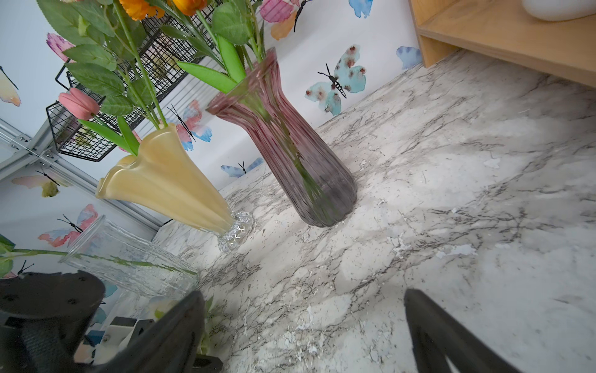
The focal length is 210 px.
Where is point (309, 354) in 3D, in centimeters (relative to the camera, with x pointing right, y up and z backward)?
(1.1, -16.7, -22.1)

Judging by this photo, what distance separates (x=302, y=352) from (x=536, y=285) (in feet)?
0.702

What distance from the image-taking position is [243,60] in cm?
24.1

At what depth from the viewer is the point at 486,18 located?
28.0 cm

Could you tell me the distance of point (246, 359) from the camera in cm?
25.8

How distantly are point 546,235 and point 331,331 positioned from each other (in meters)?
0.208

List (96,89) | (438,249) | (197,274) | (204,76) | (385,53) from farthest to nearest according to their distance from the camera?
(385,53)
(197,274)
(96,89)
(204,76)
(438,249)

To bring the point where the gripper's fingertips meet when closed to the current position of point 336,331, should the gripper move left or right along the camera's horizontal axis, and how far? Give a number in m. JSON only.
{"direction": "right", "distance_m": 0.038}

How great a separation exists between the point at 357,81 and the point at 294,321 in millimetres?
474

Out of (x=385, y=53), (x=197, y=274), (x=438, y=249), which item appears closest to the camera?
(x=438, y=249)

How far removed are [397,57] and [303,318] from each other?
50.9 cm

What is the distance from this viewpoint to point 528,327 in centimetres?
14.9

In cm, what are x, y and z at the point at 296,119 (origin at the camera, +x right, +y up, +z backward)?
(-0.3, 7.2, -24.5)

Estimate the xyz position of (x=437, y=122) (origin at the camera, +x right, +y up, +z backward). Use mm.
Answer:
(212, 91, -319)

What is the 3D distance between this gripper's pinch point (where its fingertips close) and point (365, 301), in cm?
15.8

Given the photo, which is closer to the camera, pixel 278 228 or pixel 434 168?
pixel 434 168

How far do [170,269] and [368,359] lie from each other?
357mm

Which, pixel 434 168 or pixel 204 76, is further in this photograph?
pixel 434 168

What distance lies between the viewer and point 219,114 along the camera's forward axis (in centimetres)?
21.5

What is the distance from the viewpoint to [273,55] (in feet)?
0.682

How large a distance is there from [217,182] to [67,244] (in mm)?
442

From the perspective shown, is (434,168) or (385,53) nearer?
(434,168)

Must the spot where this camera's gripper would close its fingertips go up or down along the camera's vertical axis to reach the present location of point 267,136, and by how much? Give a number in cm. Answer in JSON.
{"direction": "up", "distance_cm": 10.2}

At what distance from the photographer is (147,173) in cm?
28.9

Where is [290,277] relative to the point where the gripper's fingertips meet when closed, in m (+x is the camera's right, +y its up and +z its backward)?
(-0.014, -0.072, -0.203)

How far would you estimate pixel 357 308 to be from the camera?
0.728 ft

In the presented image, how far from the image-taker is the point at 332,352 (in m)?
0.210
